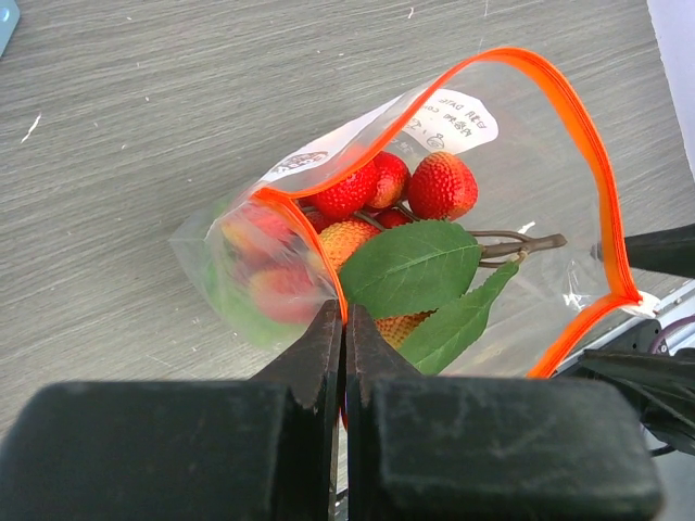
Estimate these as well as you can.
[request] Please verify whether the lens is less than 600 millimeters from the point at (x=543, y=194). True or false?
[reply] True
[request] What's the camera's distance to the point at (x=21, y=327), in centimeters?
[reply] Around 30.6 centimeters
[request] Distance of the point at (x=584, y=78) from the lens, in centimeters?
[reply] Around 48.4 centimeters
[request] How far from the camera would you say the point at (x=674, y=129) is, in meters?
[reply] Around 0.534 meters
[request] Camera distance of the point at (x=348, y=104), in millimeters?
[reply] Around 390 millimeters
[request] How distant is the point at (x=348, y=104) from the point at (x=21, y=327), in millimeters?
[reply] Around 317 millimeters
